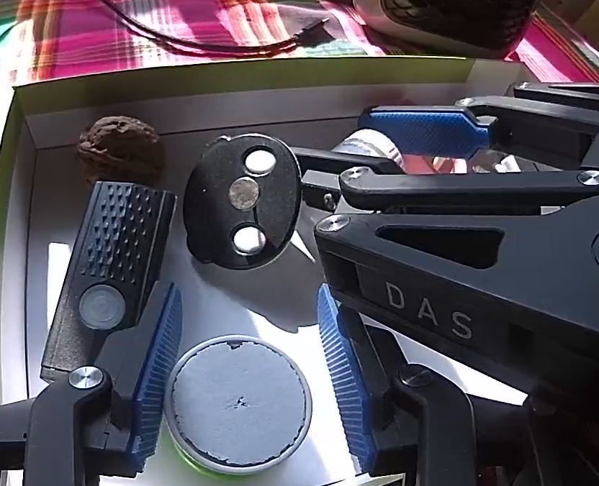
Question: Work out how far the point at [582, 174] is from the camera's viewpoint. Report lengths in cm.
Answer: 8.6 centimetres

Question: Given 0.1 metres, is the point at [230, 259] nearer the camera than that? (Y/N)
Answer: N

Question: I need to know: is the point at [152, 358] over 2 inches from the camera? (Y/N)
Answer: Y

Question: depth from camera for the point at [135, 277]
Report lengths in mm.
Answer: 117 millimetres

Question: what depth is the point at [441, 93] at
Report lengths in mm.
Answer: 201 millimetres

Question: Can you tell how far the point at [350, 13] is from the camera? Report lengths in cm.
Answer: 25.7 centimetres

